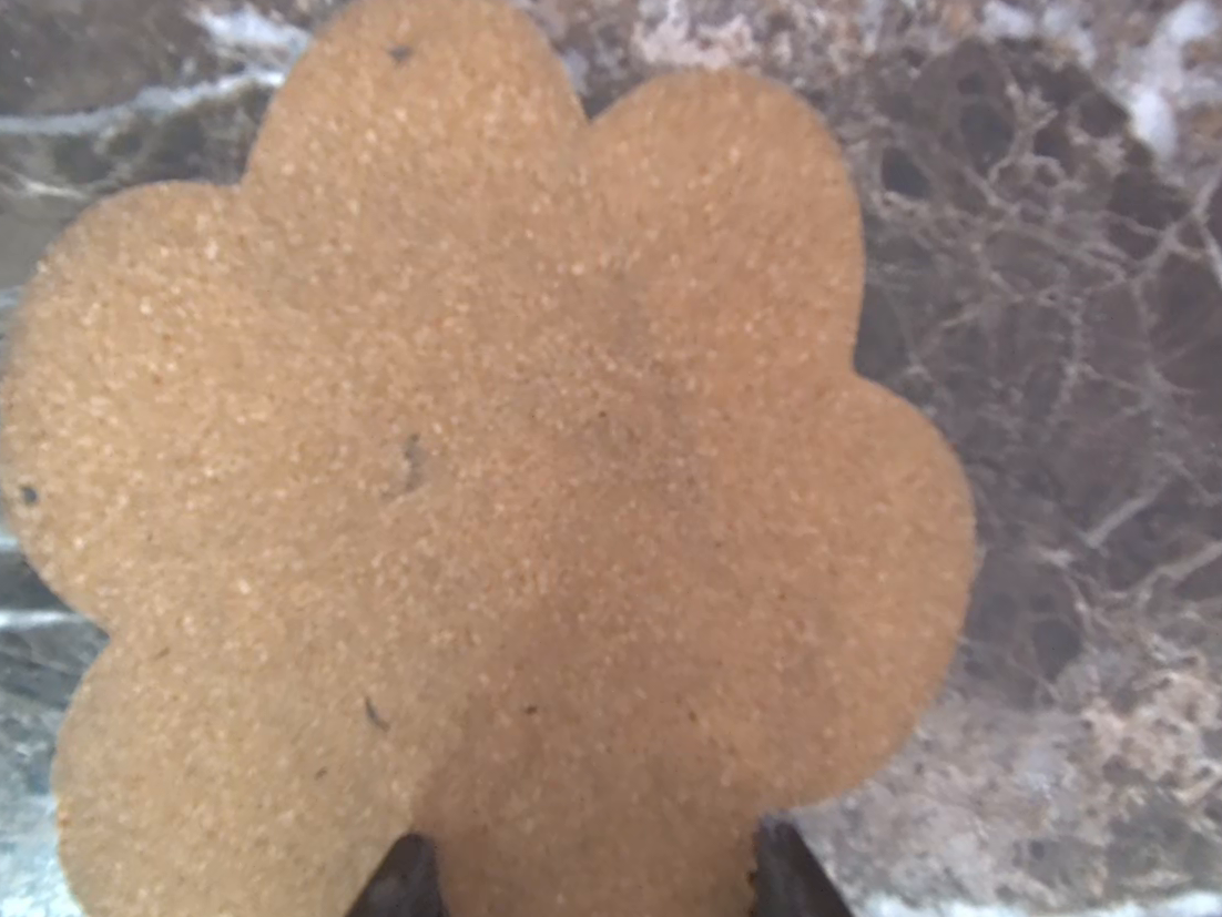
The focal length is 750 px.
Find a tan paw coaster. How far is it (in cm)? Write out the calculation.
Position in the image: (471, 486)
Edges: (1, 412), (959, 624)
Apparent size = √((959 - 1)² + (624 - 412)²) = 981 px
Physical size ≈ 12.3 cm
Distance = focal length · physical size / apparent size = 750 · 12.3 / 981 = 9.4 cm
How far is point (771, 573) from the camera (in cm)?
9.3
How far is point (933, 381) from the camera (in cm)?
10.2
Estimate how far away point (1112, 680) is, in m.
0.11
